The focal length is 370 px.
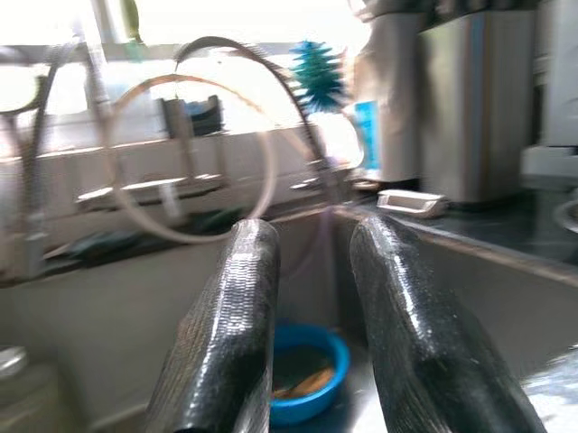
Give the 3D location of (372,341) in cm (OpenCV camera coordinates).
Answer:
(1.8, 2.9, 8.0)

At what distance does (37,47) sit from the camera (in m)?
0.447

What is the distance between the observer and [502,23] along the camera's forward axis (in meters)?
0.425

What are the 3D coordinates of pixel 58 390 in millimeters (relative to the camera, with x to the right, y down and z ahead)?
(-254, 197, 399)

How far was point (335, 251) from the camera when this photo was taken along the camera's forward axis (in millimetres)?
575

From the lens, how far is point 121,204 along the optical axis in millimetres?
441

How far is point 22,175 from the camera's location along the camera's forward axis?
0.289 m

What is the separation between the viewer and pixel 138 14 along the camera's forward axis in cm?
41.9

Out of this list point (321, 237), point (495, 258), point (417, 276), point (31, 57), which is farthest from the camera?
point (321, 237)

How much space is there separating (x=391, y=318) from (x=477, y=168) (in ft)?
1.468

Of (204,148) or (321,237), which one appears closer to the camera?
(204,148)

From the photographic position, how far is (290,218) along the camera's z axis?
1.816ft

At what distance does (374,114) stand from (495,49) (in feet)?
0.541

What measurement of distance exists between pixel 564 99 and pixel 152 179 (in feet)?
2.193

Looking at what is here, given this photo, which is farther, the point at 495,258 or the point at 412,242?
the point at 495,258

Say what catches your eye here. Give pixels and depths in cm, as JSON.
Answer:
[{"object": "blue bowl", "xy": [302, 379], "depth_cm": 48.4}]

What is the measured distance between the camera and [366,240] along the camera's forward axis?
94mm

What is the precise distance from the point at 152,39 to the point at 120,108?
0.332 ft
